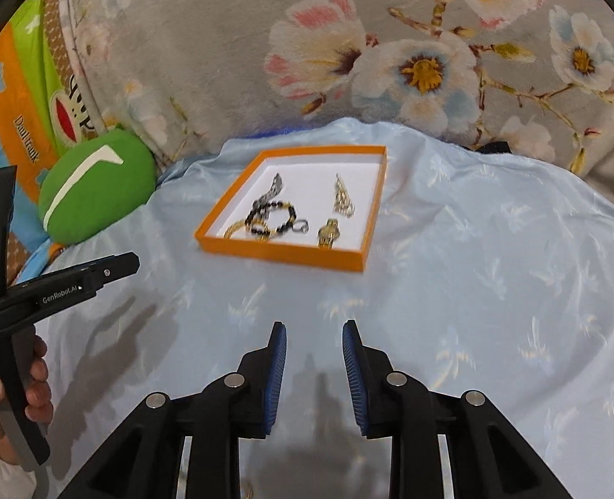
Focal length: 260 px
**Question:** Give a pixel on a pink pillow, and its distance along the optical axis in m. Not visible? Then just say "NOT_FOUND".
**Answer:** NOT_FOUND

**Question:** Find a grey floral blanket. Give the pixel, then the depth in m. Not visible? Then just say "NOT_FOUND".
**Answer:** (397, 57), 0.306 m

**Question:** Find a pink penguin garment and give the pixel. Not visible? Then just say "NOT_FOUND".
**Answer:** NOT_FOUND

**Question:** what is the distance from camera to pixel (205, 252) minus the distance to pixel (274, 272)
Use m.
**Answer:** 0.050 m.

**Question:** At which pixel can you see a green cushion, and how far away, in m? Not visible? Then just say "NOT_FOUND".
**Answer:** (94, 193), 0.448 m

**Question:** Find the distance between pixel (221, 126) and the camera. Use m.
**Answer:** 0.484 m.

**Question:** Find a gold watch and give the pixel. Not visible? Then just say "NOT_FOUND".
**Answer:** (328, 234)

